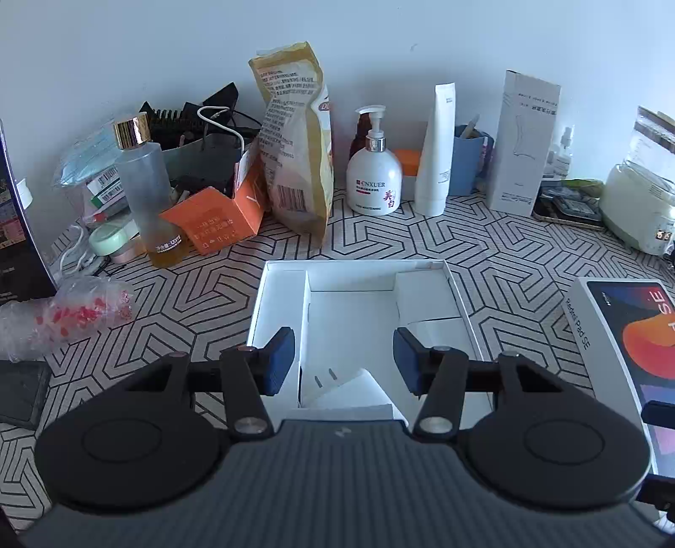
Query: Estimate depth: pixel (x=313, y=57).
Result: About 23.3 cm
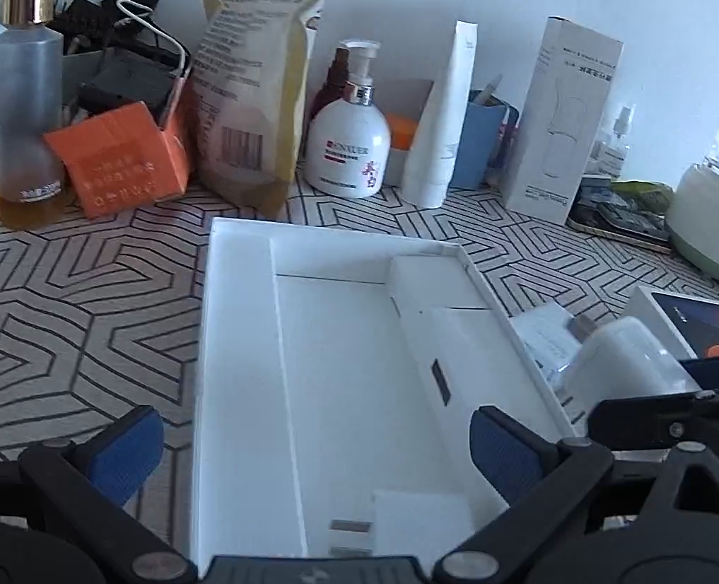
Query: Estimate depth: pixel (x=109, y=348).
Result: About 26.2 cm
